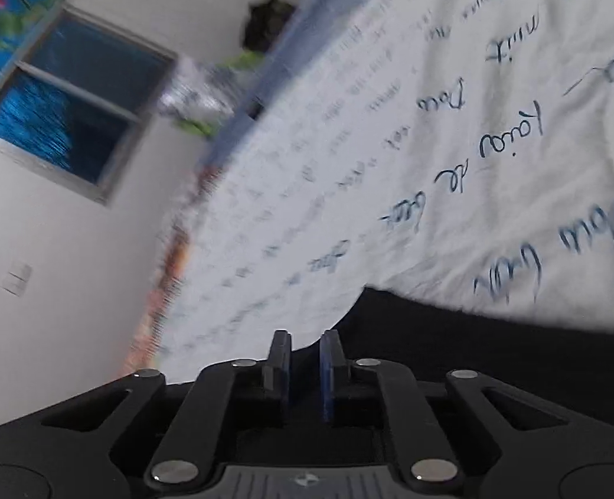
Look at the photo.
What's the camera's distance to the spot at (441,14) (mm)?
around 313 millimeters

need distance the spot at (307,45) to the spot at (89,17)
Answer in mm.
around 2270 millimeters

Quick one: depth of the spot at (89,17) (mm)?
around 2451 millimeters

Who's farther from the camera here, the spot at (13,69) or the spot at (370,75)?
the spot at (13,69)

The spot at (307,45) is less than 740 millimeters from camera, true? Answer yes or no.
no

